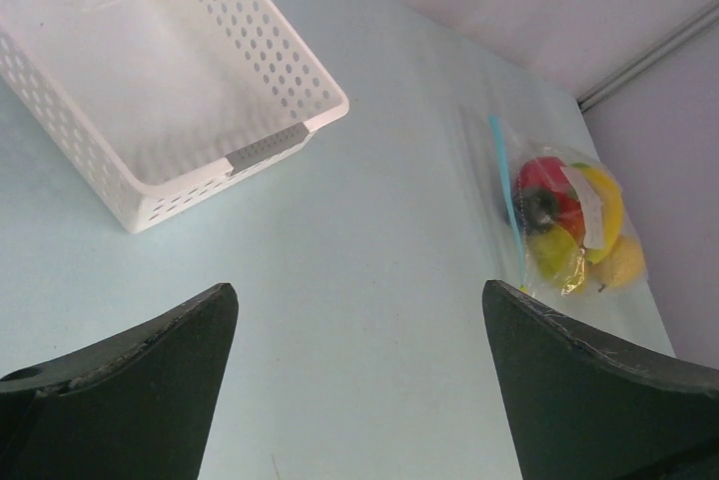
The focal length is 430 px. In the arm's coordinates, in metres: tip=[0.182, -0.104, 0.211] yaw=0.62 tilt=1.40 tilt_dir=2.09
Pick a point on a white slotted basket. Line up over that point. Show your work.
White slotted basket: at (178, 90)
Where the gripper would land: (209, 388)
Offset right in the picture: about -0.073 m
Offset up in the picture: about 0.255 m
Picture right, in the arm's axes = (cos(yaw), sin(yaw)) = (cos(0.62), sin(0.62)) = (0.814, 0.581)
Picture up, in the arm's axes = (-sin(yaw), cos(yaw)) = (-0.581, 0.814)
Move = offset right * picture right + offset up * picture up = -0.073 * (0.814, 0.581) + 0.255 * (-0.581, 0.814) = (-0.208, 0.165) m
Target = tip + move = (0.182, -0.104) + (-0.208, 0.165) = (-0.026, 0.061) m
Distance to move = sqrt((-0.208)^2 + 0.165^2) = 0.265 m
Lined up already (within 0.02 m)? 0.265 >= 0.02, so no
